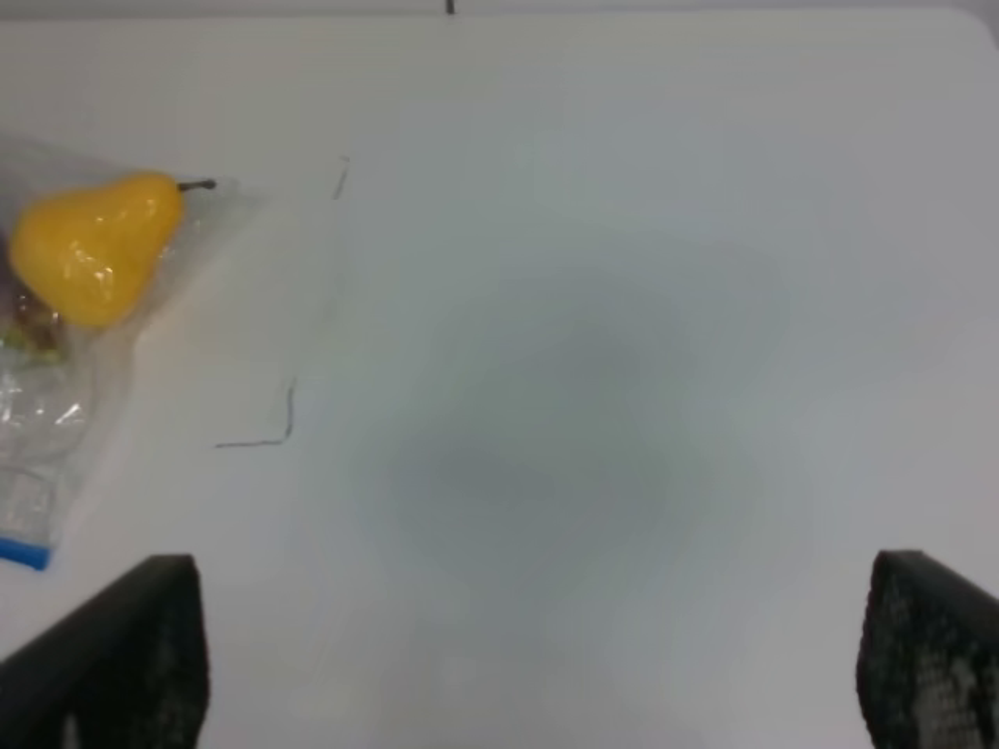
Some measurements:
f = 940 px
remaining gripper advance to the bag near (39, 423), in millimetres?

342 millimetres

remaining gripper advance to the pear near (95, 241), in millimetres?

386 millimetres

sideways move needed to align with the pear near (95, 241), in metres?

Left: 0.212 metres

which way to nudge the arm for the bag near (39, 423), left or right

Left

